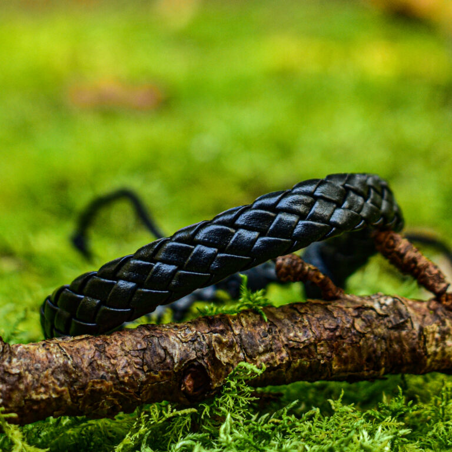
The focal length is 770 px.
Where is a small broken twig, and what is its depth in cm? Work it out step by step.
Location: (411, 261)
Edges: (375, 231), (446, 290)
Apparent size = sqrt((446 - 375)^2 + (290 - 231)^2) = 92 px
True size ≈ 1.8 cm
Depth = focal length * true size / apparent size = 770 * 1.8 / 92 = 15.1 cm
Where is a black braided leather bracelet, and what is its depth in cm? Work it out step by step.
Location: (220, 250)
Edges: (43, 318), (388, 188)
Apparent size = sqrt((388 - 43)^2 + (318 - 188)^2) = 369 px
True size ≈ 6.7 cm
Depth = focal length * true size / apparent size = 770 * 6.7 / 369 = 14.0 cm
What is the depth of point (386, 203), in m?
0.15
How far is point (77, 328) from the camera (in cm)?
14.1
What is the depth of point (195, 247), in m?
0.14
